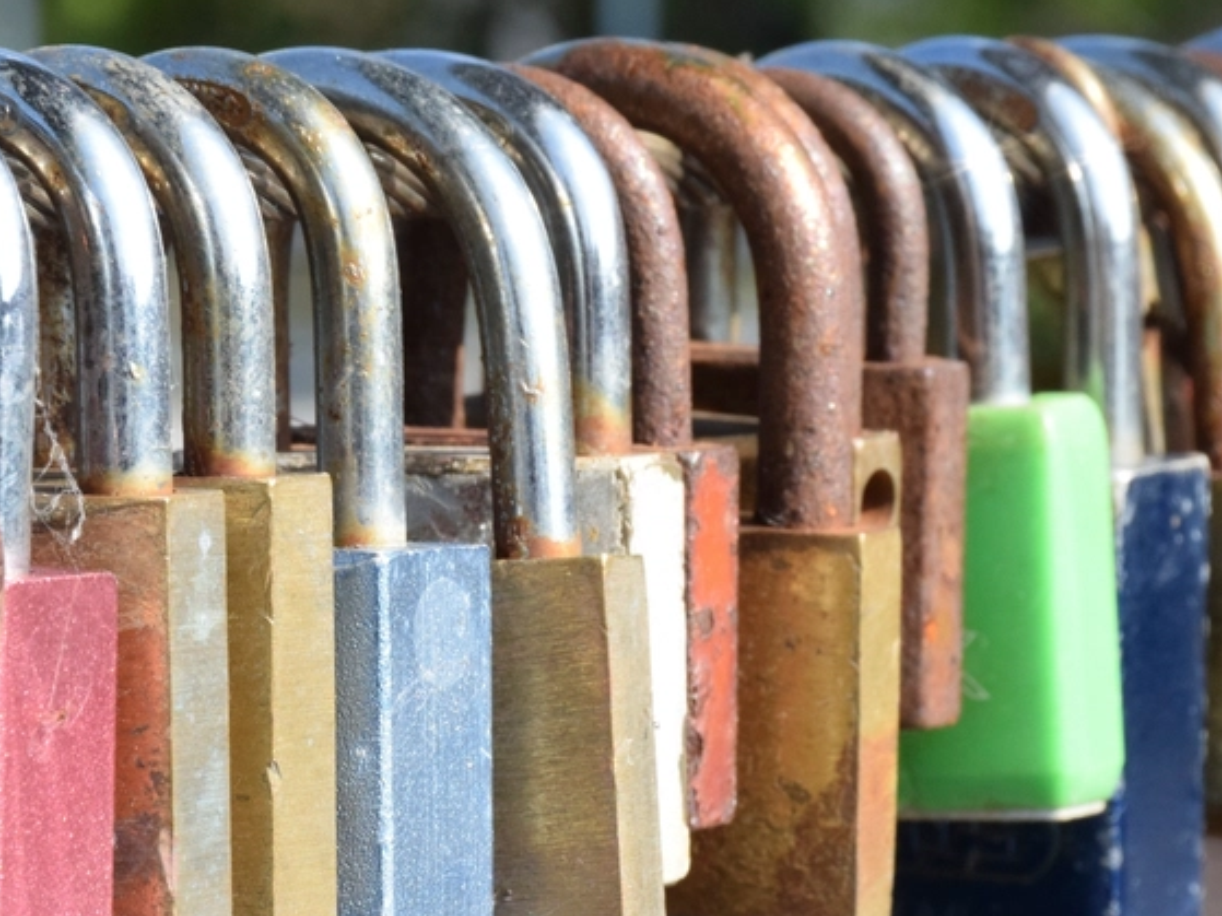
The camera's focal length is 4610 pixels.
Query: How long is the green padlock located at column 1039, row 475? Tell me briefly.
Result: It comes to about 6.6 cm.
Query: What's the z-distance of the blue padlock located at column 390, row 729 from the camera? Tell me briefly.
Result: 33.2 cm or so.
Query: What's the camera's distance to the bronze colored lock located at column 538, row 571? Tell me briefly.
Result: It's about 35.3 cm away.
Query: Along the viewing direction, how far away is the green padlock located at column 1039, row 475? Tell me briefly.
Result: Maybe 41.2 cm.
